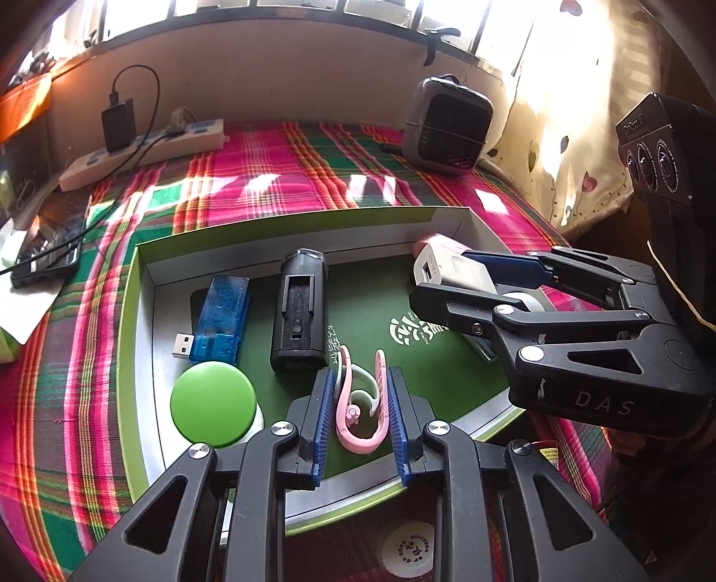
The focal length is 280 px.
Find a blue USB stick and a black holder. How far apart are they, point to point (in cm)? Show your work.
Blue USB stick: pixel (220, 318), depth ≈ 12.3 cm
Black holder: pixel (300, 309), depth ≈ 13.0 cm
Offset across the image ≈ 3.9 cm
Depth offset = 13.0 - 12.3 = 0.7 cm
Straight-line distance = sqrt(offset across the image^2 + depth offset^2) = sqrt(3.9^2 + 0.7^2) = 4.0 cm
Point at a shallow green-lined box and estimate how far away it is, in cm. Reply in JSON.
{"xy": [143, 269], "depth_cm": 12.3}
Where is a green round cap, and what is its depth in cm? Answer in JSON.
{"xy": [212, 405], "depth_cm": 8.3}
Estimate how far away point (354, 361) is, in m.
0.142
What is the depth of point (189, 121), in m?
0.287
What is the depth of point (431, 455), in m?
0.071
